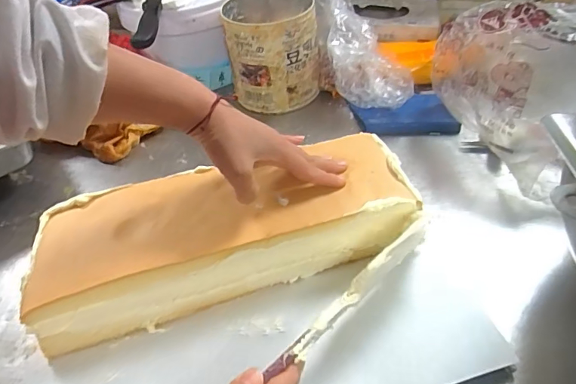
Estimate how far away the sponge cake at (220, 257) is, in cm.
43.4
